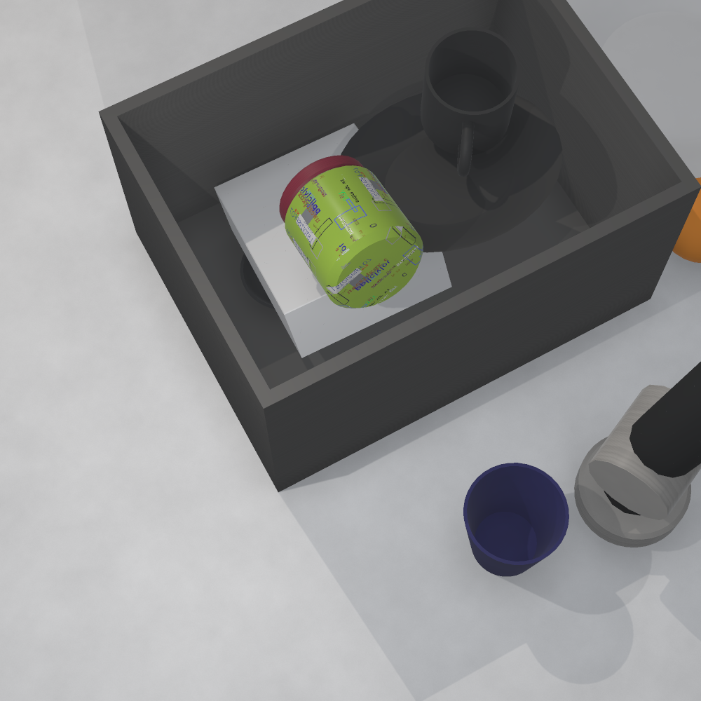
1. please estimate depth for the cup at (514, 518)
I'd say 1.3 metres.
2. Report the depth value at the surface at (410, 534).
Depth: 1.3 metres.
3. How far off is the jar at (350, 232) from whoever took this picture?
1.1 metres.
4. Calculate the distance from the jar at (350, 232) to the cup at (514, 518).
Approximately 0.3 metres.
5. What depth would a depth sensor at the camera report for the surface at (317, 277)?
Estimated at 1.2 metres.
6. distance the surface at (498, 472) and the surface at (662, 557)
The distance is about 0.2 metres.
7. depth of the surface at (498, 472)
It's 1.2 metres away.
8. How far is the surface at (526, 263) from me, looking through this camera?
Approximately 1.1 metres.
